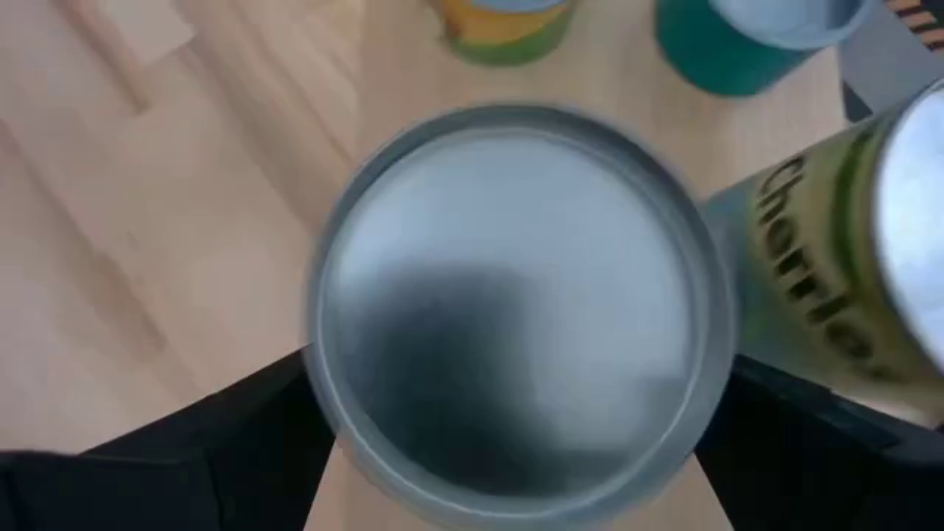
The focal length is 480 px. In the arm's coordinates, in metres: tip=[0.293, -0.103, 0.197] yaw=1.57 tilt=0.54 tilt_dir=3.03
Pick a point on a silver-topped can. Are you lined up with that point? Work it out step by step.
Silver-topped can: pixel (516, 303)
Spot straight below the gripper: (516, 351)
Error right in the picture ≈ -0.004 m
Error up in the picture ≈ 0.008 m
Picture right, in the arm's axes = (cos(yaw), sin(yaw)) = (cos(1.57), sin(1.57)) = (0.001, 1.000)
Picture up, in the arm's axes = (-sin(yaw), cos(yaw)) = (-1.000, 0.001)
Move = error right × picture right + error up × picture up = -0.004 × (0.001, 1.000) + 0.008 × (-1.000, 0.001) = (-0.008, -0.004) m
Target = tip + move = (0.293, -0.103) + (-0.008, -0.004) = (0.285, -0.107) m
Distance to move = √((-0.008)² + (-0.004)²) = 0.009 m
Lined up (within 0.02 m)? 0.009 < 0.02, so yes
